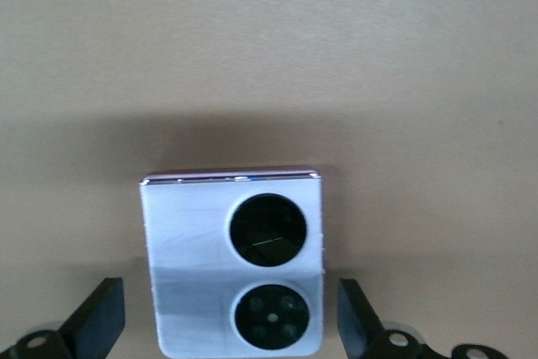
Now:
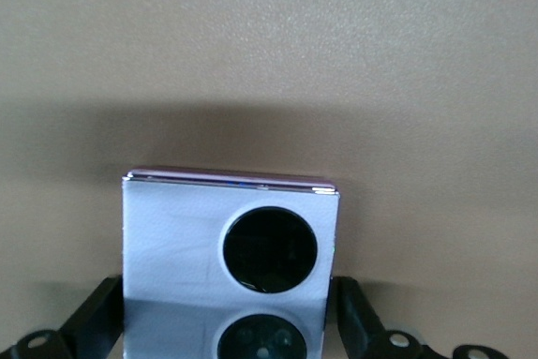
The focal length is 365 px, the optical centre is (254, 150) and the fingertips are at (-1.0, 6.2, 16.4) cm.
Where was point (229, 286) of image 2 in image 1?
[237, 264]
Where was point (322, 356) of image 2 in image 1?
[324, 317]
